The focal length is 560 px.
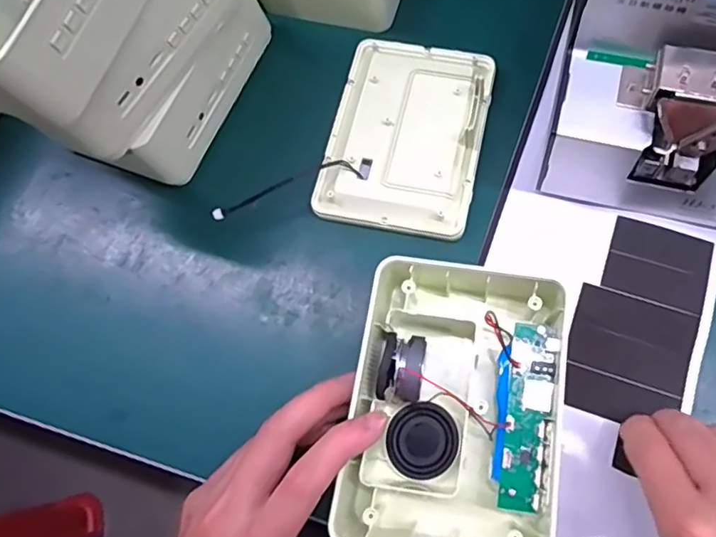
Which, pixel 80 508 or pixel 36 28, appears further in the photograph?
pixel 80 508

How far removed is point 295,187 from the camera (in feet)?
1.199

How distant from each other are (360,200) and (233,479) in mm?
169

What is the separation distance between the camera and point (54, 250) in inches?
15.75

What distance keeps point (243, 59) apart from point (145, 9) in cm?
10.0

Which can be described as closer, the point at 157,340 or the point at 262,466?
the point at 262,466

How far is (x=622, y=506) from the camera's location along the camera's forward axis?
296mm

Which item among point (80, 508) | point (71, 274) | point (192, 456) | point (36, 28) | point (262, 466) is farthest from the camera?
point (80, 508)

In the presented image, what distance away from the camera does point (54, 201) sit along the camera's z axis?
417mm

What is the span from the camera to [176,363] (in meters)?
0.365

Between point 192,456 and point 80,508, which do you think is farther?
point 80,508

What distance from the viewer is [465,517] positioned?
12.06 inches

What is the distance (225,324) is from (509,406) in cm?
17.9

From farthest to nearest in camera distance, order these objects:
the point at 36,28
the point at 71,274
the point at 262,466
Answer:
1. the point at 71,274
2. the point at 262,466
3. the point at 36,28

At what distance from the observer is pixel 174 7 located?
1.045ft

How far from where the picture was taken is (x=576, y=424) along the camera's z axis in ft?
1.016

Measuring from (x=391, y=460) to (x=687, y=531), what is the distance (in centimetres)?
15.1

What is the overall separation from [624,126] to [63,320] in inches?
13.92

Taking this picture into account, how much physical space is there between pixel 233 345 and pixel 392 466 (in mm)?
120

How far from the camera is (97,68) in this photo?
287 millimetres

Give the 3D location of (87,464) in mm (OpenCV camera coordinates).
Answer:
(-514, 378, 1241)

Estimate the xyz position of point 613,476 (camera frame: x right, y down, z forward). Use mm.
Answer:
(142, 116, 302)

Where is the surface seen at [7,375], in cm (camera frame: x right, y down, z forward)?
(-20.6, 6.2, 38.5)
